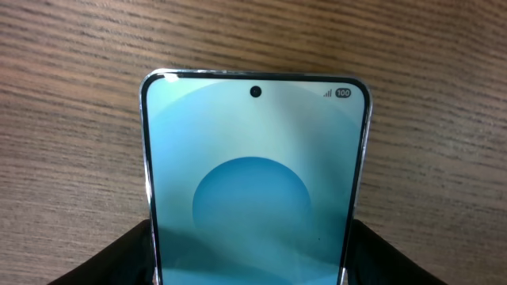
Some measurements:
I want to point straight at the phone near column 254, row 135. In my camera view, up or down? up
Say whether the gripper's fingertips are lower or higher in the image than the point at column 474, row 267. higher
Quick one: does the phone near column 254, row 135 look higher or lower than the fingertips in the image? higher
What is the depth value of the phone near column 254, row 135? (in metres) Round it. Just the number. 0.08
